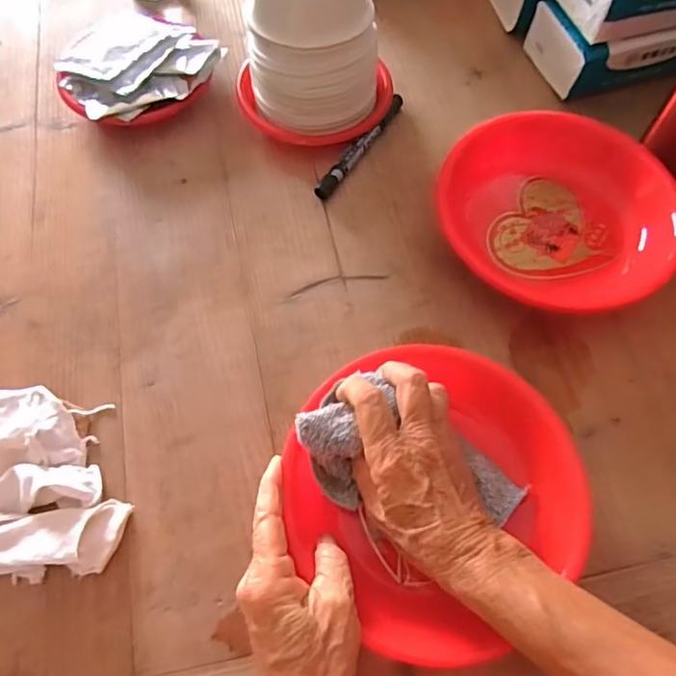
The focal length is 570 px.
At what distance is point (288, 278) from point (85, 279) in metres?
0.166

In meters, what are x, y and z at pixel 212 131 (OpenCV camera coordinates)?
(-0.117, -0.192, 0.525)

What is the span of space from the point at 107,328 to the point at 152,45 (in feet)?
0.911

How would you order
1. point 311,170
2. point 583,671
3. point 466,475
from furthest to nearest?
point 311,170 > point 466,475 > point 583,671

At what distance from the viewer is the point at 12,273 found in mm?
463

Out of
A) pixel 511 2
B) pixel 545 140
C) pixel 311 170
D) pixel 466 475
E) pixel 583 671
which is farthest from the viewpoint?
pixel 511 2

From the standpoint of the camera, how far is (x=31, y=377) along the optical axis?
0.424m

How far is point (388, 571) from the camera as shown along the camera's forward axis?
0.362 metres

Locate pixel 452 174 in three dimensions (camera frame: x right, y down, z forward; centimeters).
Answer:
(9.0, -12.9, 44.7)

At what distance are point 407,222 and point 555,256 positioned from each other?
124mm

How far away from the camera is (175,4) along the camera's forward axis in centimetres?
61.5

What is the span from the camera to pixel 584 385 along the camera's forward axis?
16.65 inches

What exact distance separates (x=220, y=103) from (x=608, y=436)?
1.448 feet

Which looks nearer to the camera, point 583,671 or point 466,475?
point 583,671

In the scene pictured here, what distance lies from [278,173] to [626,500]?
381 mm

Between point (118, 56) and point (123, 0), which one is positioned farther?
point (123, 0)

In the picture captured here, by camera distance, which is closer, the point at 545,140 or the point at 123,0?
the point at 545,140

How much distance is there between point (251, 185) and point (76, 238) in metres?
0.155

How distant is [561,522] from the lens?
1.169ft

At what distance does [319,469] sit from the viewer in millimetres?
374

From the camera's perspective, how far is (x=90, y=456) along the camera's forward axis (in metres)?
0.397

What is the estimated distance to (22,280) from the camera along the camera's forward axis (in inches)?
18.15

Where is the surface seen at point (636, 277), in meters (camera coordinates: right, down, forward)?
(0.220, -0.045, 0.418)
